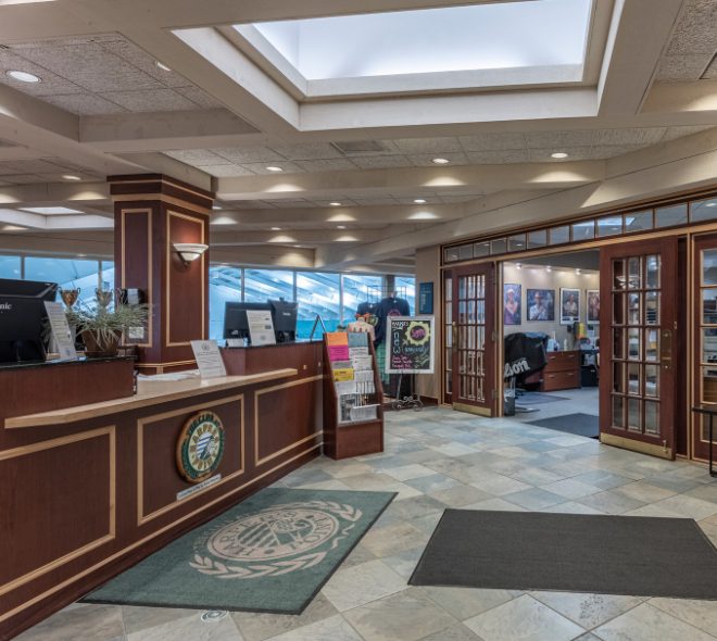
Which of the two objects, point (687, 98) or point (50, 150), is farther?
point (50, 150)

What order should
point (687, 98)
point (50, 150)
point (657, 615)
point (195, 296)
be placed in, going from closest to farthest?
point (657, 615)
point (687, 98)
point (50, 150)
point (195, 296)

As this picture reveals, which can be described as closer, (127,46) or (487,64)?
(127,46)

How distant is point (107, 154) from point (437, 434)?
4.80 meters

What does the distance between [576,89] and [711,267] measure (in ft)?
8.06

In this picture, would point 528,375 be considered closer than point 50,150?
No

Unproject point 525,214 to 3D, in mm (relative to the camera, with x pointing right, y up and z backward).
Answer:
(2127, 1351, -6266)

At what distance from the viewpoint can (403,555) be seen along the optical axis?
119 inches

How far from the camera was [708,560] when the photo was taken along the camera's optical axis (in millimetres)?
2943

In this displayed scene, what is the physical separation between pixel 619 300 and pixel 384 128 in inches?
136

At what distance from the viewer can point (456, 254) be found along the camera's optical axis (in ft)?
26.5

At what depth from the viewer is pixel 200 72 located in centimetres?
303

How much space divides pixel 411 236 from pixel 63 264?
24.5 feet

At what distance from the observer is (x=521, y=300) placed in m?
10.2

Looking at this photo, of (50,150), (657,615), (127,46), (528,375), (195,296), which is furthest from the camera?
(528,375)

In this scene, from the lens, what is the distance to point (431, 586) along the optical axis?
269 cm

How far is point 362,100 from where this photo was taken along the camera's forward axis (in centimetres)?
387

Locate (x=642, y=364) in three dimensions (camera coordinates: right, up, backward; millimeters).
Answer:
(3068, -475, -5305)

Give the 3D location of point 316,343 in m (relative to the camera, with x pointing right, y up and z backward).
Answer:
(-0.45, -0.25, -5.31)

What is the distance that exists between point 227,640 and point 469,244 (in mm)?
6605

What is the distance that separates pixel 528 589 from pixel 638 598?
55cm

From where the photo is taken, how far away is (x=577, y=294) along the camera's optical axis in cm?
1107

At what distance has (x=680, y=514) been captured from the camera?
11.9 ft
